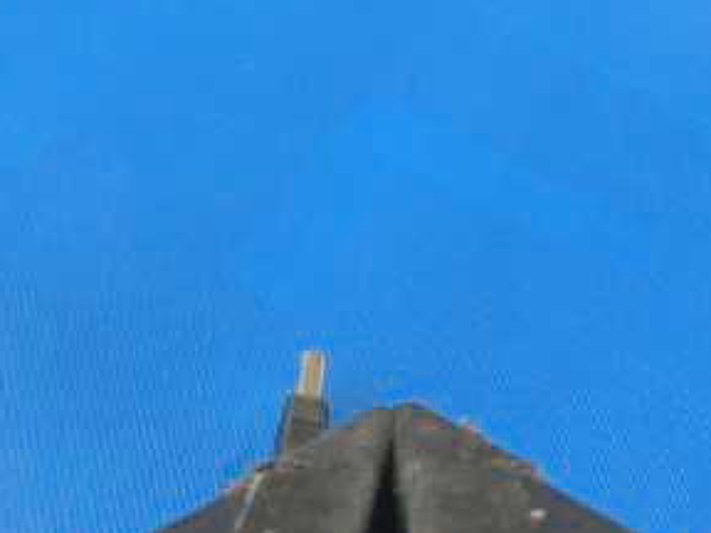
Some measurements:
Which is nearest the camera out of the spot at pixel 519,8 and the spot at pixel 648,393?
=> the spot at pixel 648,393
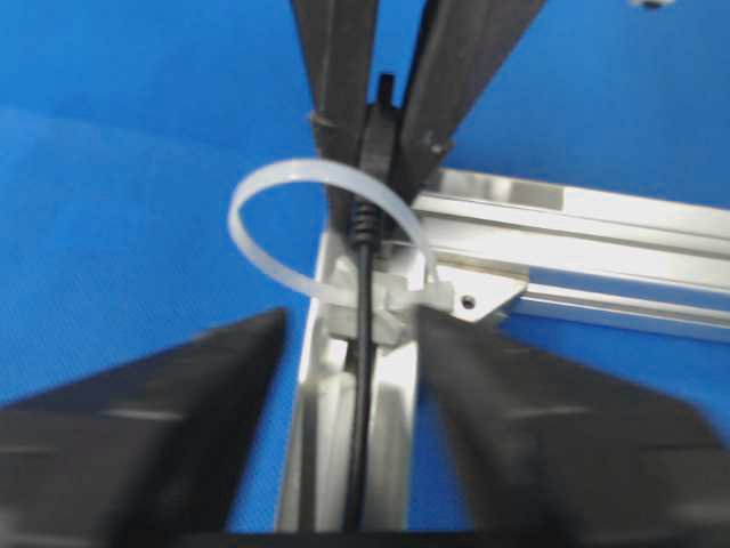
Which is nearest the camera out of the spot at pixel 89,21 and the spot at pixel 692,394?
=> the spot at pixel 692,394
